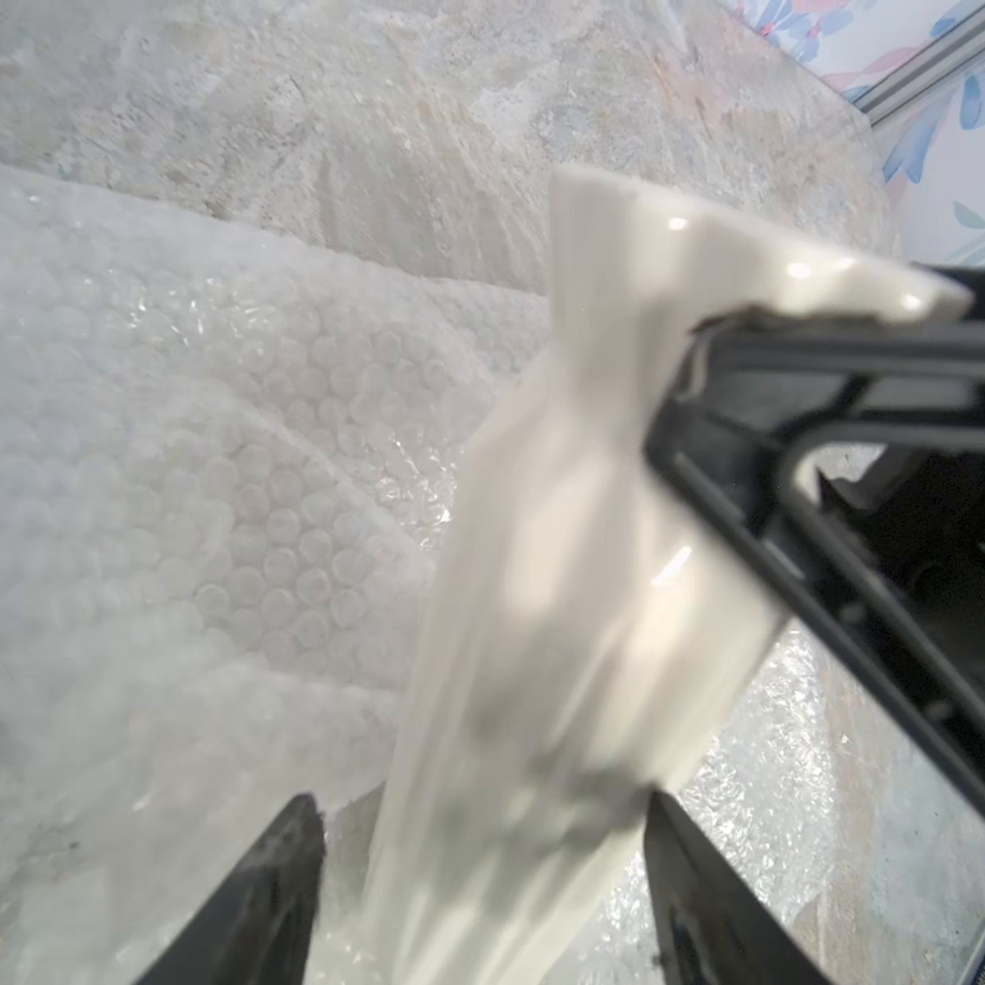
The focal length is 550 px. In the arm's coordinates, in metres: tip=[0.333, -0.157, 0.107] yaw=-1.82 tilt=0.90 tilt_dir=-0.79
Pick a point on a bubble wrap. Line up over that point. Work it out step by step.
Bubble wrap: at (151, 513)
Going straight down, the gripper lands at: (320, 746)
Gap right in the picture ≈ -0.054 m
Gap up in the picture ≈ 0.062 m
Picture right, in the arm's axes = (cos(yaw), sin(yaw)) = (cos(-1.82), sin(-1.82)) = (-0.247, -0.969)
Picture up, in the arm's axes = (-sin(yaw), cos(yaw)) = (0.969, -0.247)
Move = gap right * picture right + gap up * picture up = -0.054 * (-0.247, -0.969) + 0.062 * (0.969, -0.247) = (0.073, 0.037) m
Target = tip + move = (0.333, -0.157) + (0.073, 0.037) = (0.406, -0.120) m
Distance to move = sqrt(0.073^2 + 0.037^2) = 0.082 m
Lined up before the move (within 0.02 m)? 0.082 >= 0.02, so no
